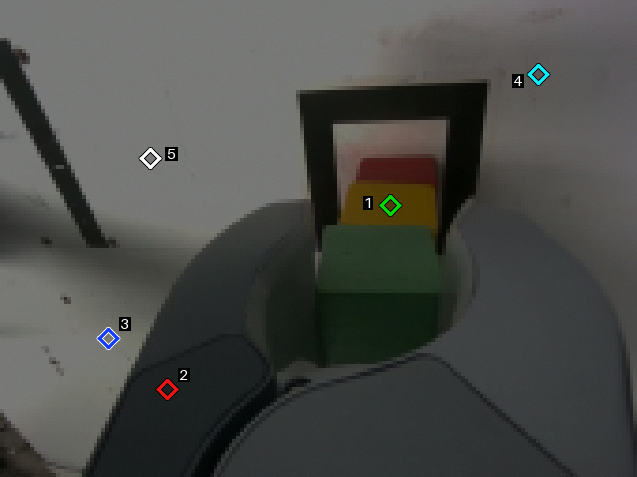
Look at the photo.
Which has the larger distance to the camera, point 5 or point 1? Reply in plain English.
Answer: I think point 5.
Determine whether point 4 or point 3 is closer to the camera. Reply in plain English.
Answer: Point 4, by the look of it.
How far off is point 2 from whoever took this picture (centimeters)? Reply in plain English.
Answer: Point 2 sits about 6.8 centimeters away.
